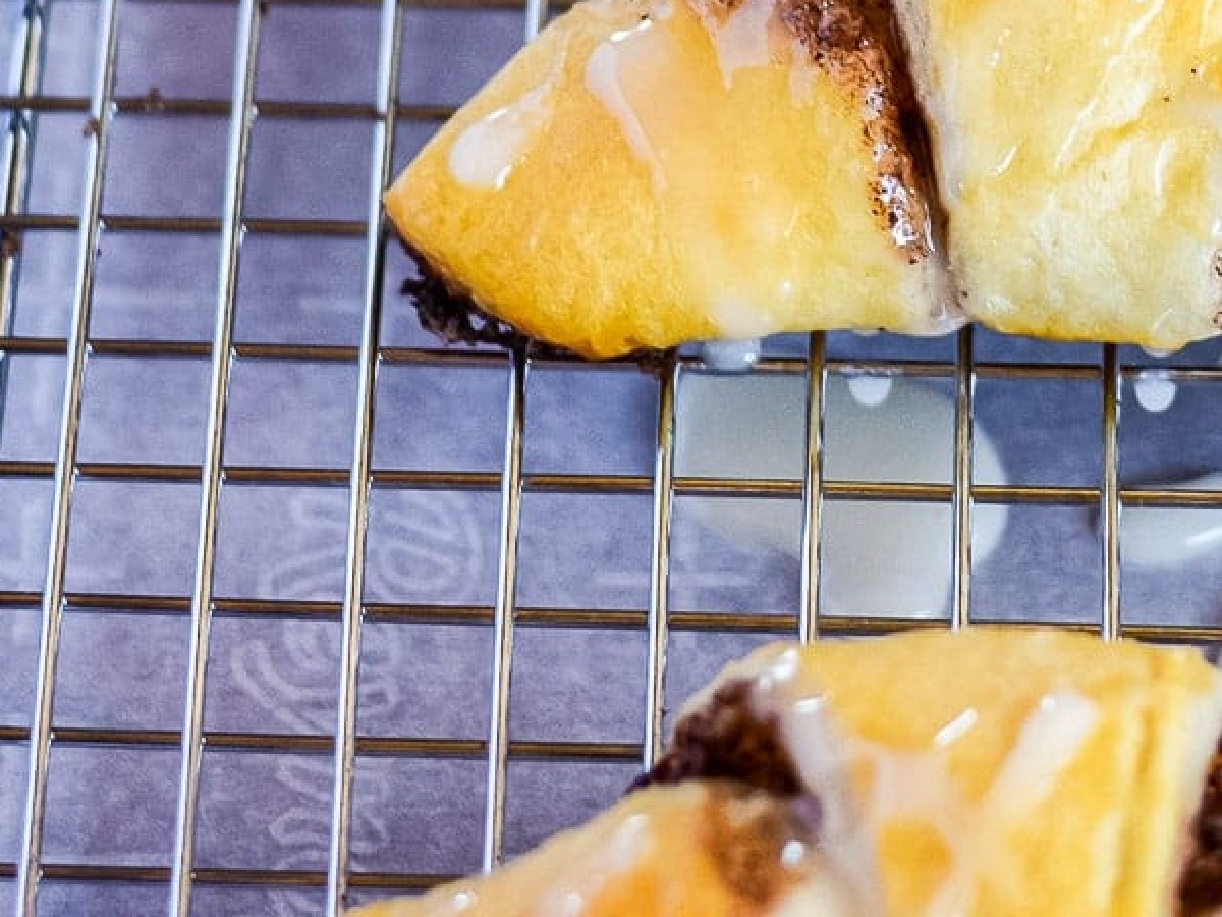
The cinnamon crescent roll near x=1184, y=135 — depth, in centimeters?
Roughly 26.4 centimeters.

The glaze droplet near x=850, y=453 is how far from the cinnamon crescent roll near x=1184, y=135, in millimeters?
Roughly 49 millimeters.

